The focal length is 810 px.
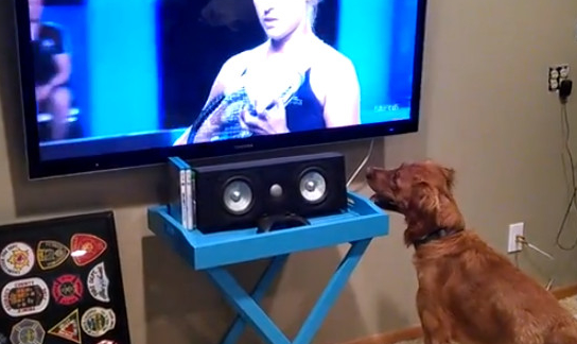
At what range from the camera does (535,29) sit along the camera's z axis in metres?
3.22

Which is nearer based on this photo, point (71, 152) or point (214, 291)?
point (71, 152)

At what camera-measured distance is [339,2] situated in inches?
104

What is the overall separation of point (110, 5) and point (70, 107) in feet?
1.03

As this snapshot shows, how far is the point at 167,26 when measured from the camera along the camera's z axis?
2.42 metres

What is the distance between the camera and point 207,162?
8.71ft

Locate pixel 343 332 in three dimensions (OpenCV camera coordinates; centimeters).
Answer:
(21, 62, 313)

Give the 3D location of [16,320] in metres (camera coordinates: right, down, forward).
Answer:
(-0.80, 0.43, 2.42)

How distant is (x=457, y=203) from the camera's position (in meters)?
3.24

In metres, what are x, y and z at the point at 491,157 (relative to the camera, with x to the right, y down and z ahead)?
(0.82, -0.06, 3.26)

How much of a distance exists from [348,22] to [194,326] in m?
1.16

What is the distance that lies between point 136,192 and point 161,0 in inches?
24.9

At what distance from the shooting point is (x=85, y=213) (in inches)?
100

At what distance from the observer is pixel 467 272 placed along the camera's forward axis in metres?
2.37

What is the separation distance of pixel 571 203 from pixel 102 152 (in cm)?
211

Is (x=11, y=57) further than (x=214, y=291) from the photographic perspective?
No

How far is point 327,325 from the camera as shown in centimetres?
309

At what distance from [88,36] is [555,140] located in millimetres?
2025

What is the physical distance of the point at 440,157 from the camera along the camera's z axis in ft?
10.3

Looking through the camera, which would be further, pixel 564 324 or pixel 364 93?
pixel 364 93

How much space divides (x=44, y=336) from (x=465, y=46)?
71.2 inches
